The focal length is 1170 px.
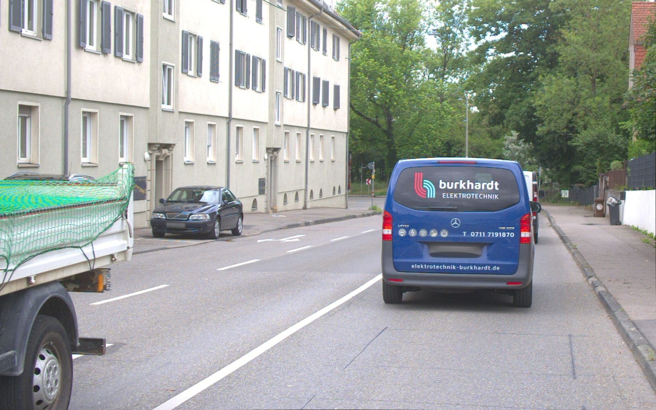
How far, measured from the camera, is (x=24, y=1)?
85.3 ft

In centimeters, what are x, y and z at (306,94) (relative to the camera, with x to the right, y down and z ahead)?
(-92, -521, 5757)

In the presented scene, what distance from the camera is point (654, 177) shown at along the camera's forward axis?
38.1 meters

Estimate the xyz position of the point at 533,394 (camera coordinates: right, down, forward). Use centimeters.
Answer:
(154, 143, 872)

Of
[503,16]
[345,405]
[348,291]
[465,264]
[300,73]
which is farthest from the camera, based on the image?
[503,16]

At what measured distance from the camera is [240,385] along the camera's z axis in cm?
881

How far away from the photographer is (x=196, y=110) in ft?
130

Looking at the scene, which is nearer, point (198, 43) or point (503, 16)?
point (198, 43)

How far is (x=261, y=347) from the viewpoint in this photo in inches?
424

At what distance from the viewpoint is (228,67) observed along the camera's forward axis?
43438mm

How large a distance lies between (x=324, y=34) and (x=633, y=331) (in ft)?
171

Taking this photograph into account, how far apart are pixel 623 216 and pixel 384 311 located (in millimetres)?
32473

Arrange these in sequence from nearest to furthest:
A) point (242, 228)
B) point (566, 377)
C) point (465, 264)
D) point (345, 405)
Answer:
point (345, 405) → point (566, 377) → point (465, 264) → point (242, 228)

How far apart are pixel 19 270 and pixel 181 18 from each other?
3159cm

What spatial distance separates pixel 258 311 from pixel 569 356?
173 inches

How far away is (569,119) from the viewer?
61.9 m

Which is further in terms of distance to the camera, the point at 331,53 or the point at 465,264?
the point at 331,53

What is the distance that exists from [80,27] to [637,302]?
18.4 metres

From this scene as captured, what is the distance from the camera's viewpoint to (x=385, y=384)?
9.01 m

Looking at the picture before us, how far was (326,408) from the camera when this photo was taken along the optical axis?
7878 mm

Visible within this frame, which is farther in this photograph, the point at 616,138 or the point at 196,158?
the point at 616,138

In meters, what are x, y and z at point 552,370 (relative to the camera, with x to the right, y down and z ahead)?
(1.89, 1.40, 9.73)

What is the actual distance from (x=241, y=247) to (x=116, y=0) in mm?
8354
